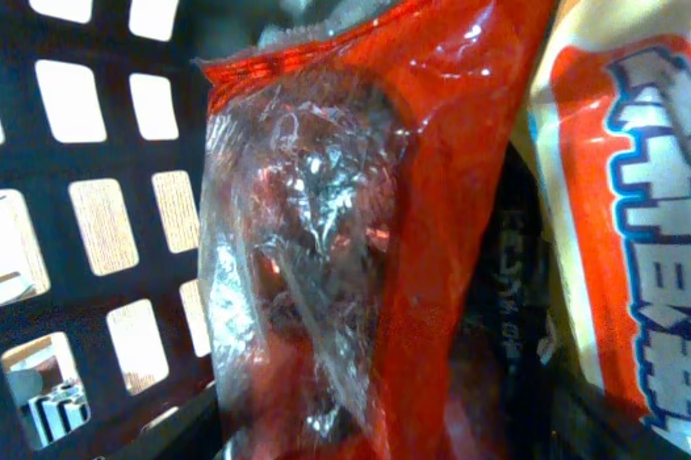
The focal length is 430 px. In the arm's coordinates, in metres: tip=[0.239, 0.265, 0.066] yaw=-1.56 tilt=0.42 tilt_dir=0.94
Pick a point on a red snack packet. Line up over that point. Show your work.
Red snack packet: at (363, 117)
Going straight down, the gripper lands at: (396, 388)
Gap right in the image ≈ -0.002 m
Gap up in the image ≈ 0.058 m
Image right, in the arm's axes = (cos(yaw), sin(yaw)) = (cos(-1.56), sin(-1.56)) = (0.011, -1.000)
Image up, in the arm's axes = (-sin(yaw), cos(yaw)) = (1.000, 0.011)
Move = gap right × image right + gap up × image up = -0.002 × (0.011, -1.000) + 0.058 × (1.000, 0.011) = (0.058, 0.003) m
New position = tip + move = (0.239, 0.265) + (0.058, 0.003) = (0.297, 0.268) m
Length of the move = √(0.058² + 0.003²) = 0.058 m
Lined up already (within 0.02 m)? 0.058 ≥ 0.02, so no
